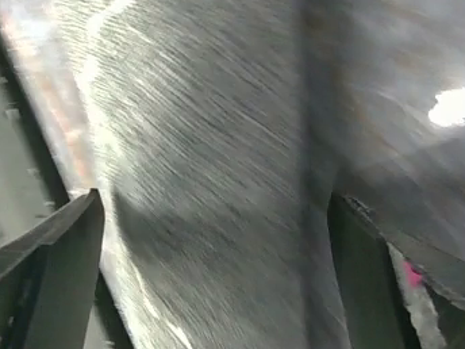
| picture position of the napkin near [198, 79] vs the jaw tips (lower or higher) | higher |
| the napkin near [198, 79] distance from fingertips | 4.8 cm |
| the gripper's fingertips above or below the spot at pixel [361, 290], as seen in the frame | above |
